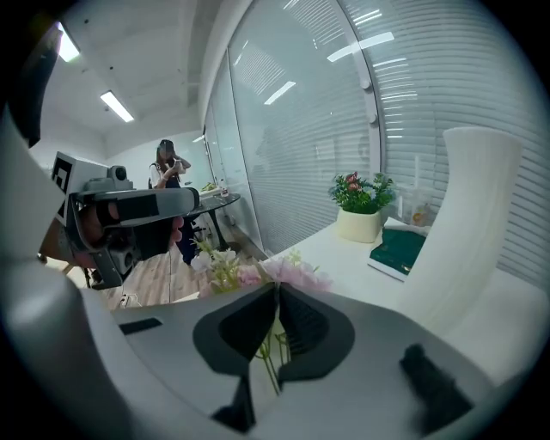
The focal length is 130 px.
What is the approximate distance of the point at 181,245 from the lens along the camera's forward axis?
140.6 cm

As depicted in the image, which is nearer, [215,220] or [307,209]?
[307,209]

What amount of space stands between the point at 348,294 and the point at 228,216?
9.071 feet

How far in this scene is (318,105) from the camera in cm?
40.6

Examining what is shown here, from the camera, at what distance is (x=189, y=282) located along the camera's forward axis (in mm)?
1223

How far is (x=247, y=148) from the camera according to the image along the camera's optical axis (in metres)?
1.041

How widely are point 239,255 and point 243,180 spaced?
93.0cm

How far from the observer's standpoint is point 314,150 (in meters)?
0.522

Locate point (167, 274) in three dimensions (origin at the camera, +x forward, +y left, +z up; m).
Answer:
(1.331, 1.446, -0.722)

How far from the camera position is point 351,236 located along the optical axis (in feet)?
1.068

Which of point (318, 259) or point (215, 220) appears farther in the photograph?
point (215, 220)

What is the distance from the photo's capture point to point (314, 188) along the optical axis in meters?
0.606

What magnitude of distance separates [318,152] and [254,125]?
24.12 inches

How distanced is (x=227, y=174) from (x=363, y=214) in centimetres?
198.0

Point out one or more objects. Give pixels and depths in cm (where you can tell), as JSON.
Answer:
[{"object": "person", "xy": [168, 163], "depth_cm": 124.9}, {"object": "blooms", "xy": [283, 273]}]

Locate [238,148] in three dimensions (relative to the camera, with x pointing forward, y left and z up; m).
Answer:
(1.193, 0.392, 0.728)

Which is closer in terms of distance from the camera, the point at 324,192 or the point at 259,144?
the point at 324,192

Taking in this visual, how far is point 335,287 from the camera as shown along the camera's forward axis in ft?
0.718
